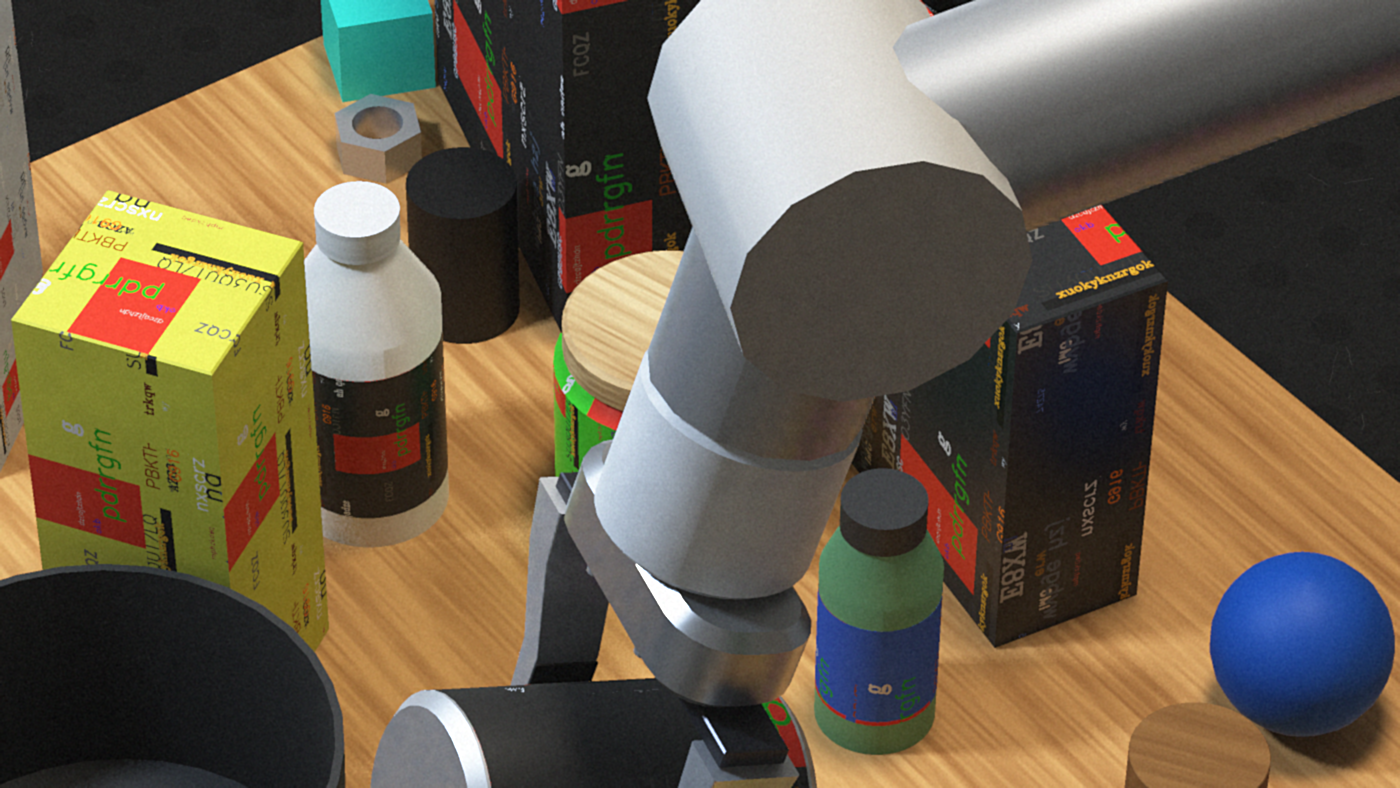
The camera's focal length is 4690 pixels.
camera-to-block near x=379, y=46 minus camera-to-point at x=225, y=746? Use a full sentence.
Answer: The difference in camera distance, the block near x=379, y=46 minus the point at x=225, y=746, is 0.27 m.
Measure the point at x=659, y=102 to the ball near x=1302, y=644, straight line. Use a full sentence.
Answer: The estimated distance from the ball near x=1302, y=644 to the point at x=659, y=102 is 0.48 m.
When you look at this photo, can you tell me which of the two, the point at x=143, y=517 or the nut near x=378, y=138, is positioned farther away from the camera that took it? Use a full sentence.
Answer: In terms of distance to the camera, between the point at x=143, y=517 and the nut near x=378, y=138 the larger belongs to the nut near x=378, y=138.
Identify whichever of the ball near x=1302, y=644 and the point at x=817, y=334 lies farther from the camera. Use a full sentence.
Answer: Between the ball near x=1302, y=644 and the point at x=817, y=334, the object deeper in the scene is the ball near x=1302, y=644.
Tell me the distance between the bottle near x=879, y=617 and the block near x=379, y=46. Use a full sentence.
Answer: From the bottle near x=879, y=617 to the block near x=379, y=46 it is 0.41 m.
